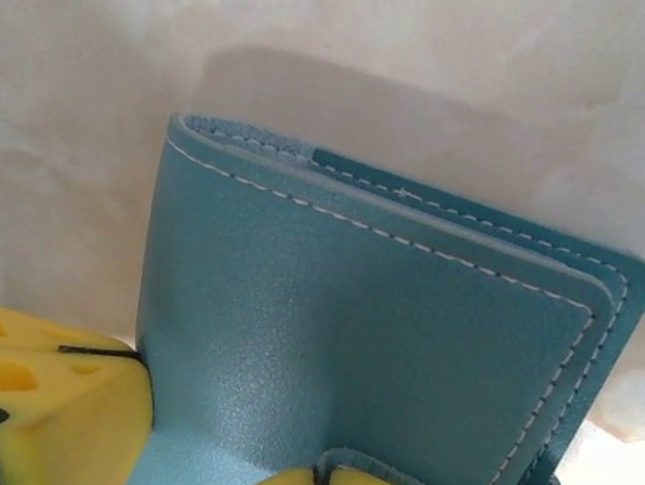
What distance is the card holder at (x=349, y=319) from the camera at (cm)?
8.5 cm
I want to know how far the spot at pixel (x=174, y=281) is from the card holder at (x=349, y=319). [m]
0.030 m
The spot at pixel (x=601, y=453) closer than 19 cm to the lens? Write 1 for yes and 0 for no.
1
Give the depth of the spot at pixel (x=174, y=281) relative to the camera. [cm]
9.5 cm
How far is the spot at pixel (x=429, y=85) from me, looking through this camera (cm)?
9.3 cm
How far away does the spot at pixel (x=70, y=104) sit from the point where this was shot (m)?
0.109 m
